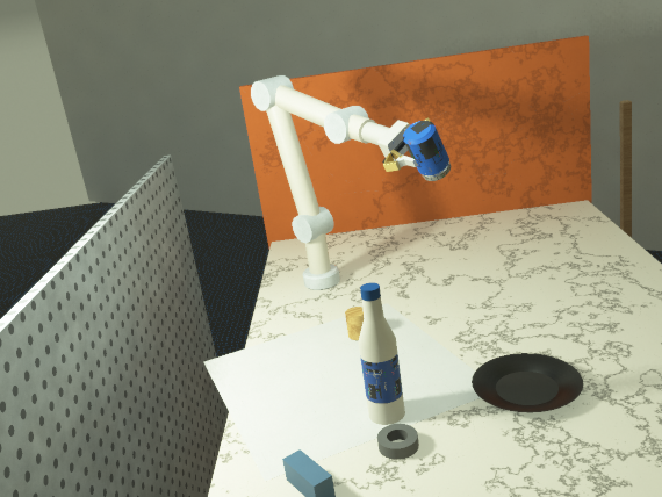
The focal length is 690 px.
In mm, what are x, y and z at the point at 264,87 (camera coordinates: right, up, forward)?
(-148, 356, 1527)

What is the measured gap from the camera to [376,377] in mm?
1093

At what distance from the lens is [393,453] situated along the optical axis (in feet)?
3.41

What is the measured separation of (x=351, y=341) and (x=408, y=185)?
0.69m

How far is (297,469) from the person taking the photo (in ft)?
3.26

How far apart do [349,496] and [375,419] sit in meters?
0.17

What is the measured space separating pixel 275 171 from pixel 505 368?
0.96 metres

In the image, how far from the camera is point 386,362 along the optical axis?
108.4 cm

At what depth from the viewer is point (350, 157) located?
1.93 meters

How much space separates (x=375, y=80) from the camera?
1850 millimetres

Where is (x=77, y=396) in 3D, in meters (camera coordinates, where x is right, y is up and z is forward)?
(-0.429, -0.250, 1.176)

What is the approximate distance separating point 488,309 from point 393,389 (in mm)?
417

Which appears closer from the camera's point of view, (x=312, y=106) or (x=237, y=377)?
(x=237, y=377)

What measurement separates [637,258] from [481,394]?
653 millimetres

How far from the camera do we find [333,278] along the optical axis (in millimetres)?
1648

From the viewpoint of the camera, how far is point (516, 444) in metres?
1.03

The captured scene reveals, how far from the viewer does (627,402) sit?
1.09 meters

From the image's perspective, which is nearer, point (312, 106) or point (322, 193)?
point (312, 106)

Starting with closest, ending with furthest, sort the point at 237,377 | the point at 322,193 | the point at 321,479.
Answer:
the point at 321,479
the point at 237,377
the point at 322,193

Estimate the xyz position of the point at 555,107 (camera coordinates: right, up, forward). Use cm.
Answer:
(60.7, 38.2, 187.3)

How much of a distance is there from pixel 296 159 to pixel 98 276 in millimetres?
514

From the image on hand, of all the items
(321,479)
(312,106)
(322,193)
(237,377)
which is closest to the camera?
(321,479)

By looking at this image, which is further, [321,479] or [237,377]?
[237,377]
